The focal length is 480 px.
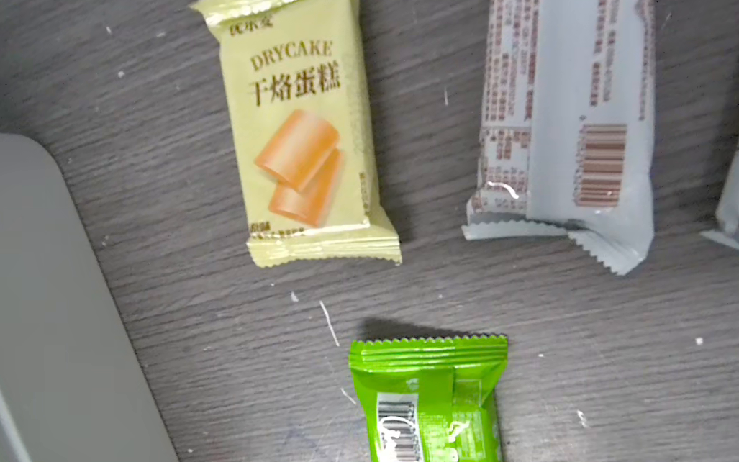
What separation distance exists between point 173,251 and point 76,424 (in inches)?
2.57

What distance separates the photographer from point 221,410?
0.661 ft

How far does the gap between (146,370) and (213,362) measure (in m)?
0.033

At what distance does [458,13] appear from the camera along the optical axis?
0.154m

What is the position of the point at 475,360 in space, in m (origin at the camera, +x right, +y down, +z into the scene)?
(0.035, 0.041, 0.154)

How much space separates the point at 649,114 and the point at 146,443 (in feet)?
0.692

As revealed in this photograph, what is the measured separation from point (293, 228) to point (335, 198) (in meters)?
0.017

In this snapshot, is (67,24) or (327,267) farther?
(67,24)

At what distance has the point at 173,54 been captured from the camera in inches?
7.56

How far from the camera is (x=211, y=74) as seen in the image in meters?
0.187

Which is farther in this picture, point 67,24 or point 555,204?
point 67,24

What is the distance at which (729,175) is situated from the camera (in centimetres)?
12.2

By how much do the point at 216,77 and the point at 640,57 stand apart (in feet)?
0.452

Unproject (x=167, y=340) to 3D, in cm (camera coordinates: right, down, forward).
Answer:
(-8.0, 4.3, 20.7)

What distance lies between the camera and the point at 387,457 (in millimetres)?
160

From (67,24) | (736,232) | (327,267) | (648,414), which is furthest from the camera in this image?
(67,24)

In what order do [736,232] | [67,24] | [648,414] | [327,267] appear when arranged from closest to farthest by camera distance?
[736,232]
[648,414]
[327,267]
[67,24]

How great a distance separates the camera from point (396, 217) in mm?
167

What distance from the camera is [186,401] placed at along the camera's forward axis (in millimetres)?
208

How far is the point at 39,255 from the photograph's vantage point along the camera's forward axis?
193mm

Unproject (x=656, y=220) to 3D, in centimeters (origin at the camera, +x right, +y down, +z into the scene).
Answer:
(8.6, -0.3, 13.6)

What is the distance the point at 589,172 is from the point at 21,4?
0.216 m

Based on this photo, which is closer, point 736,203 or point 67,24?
point 736,203
